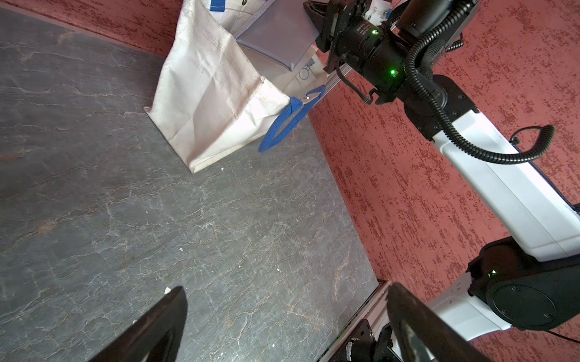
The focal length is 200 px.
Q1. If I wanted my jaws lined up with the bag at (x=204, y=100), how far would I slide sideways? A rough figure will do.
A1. 0.14 metres left

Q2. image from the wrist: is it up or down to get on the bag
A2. up

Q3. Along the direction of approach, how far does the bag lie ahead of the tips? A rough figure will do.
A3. 0.30 metres

